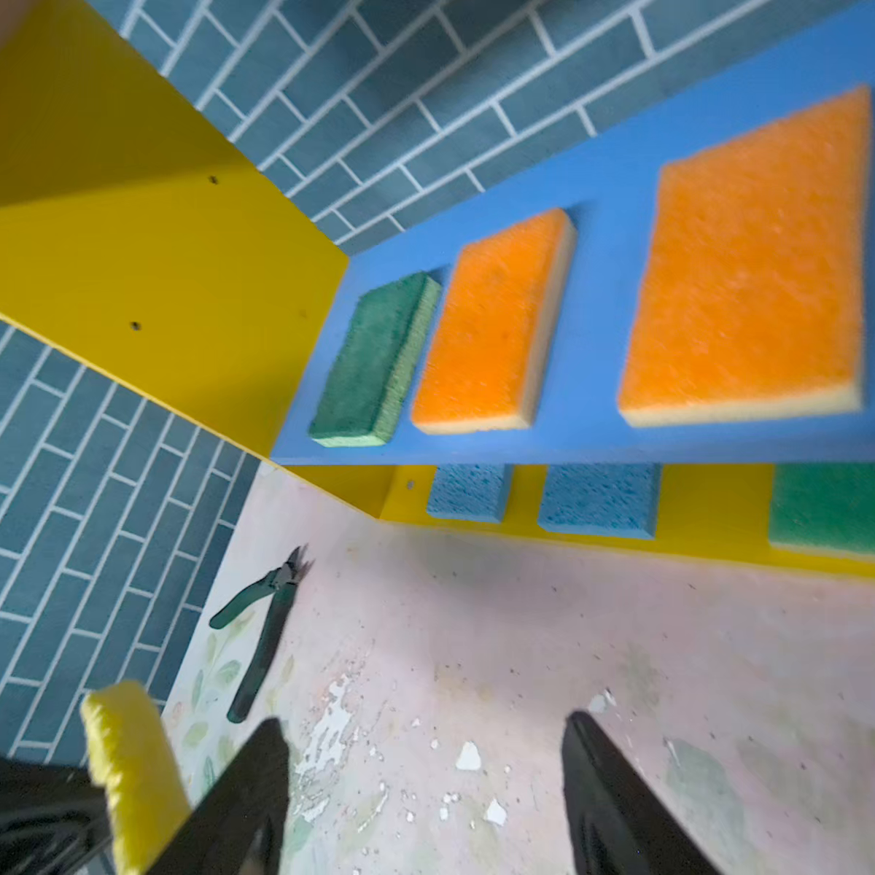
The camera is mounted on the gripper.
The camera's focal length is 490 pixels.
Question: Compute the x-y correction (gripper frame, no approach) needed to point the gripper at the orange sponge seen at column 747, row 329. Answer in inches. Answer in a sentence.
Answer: Aligning the claw with the orange sponge seen at column 747, row 329 in the gripper frame takes 4.5 in right and 1.9 in up.

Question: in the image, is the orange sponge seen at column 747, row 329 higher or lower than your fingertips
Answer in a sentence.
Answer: In the image, the orange sponge seen at column 747, row 329 appears higher than the fingertips.

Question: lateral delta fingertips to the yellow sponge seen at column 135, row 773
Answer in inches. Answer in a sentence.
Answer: I need to move sideways to line up with the yellow sponge seen at column 135, row 773, and the move is 2.9 in left.

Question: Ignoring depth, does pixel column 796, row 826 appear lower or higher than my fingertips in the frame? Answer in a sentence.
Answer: In the frame, pixel column 796, row 826 appears lower than the fingertips.

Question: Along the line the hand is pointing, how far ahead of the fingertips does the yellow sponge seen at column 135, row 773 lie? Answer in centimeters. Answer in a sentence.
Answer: The approach depth from the fingertips to the yellow sponge seen at column 135, row 773 is about 2.0 cm.

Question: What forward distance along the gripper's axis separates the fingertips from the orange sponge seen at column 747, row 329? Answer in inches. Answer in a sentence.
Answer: Only counting the approach direction, the orange sponge seen at column 747, row 329 is forward of the fingertip plane by 4.2 in.

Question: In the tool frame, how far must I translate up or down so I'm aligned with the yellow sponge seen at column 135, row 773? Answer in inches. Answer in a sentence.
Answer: The up/down move of the end effector in its own frame that lines it up with the yellow sponge seen at column 135, row 773 is 1.6 in down.

